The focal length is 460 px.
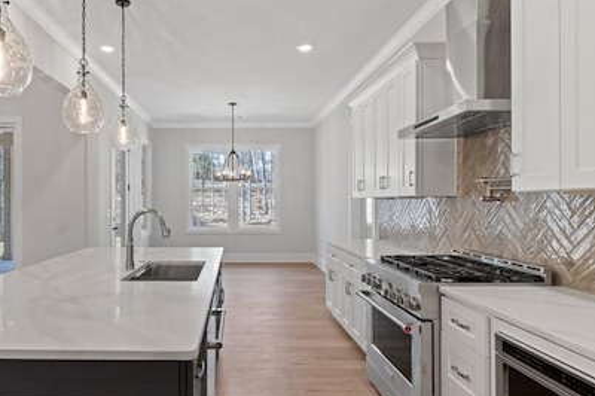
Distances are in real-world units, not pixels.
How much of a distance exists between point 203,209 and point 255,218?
43.4 inches

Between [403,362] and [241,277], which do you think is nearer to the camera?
[403,362]

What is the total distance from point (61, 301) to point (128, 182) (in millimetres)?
5863

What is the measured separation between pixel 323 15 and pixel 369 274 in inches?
89.0

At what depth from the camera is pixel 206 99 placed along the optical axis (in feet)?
23.7

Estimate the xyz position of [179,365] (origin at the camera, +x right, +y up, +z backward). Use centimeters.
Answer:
(-33, -47, -123)

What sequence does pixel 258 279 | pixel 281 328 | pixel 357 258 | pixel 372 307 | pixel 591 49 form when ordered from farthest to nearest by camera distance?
pixel 258 279 → pixel 281 328 → pixel 357 258 → pixel 372 307 → pixel 591 49

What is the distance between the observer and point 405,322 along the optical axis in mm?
2624

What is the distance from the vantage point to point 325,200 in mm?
8424

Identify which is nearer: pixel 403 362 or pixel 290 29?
pixel 403 362

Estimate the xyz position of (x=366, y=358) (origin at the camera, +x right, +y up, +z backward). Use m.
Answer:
(0.51, -1.21, -3.53)

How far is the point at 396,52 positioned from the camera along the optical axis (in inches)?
191

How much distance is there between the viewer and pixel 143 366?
48.0 inches

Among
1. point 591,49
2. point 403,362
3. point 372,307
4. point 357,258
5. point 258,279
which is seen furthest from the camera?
point 258,279

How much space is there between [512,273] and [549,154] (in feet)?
2.80

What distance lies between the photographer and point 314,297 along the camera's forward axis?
618 cm

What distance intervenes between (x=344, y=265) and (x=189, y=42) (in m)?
2.72

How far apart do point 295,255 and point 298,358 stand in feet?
18.6

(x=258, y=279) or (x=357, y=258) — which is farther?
(x=258, y=279)

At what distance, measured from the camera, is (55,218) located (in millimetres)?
5608

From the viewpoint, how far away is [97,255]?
3188 mm

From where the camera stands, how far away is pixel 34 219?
5.59m

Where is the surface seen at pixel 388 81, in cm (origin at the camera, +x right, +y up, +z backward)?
(75, 99, -404)
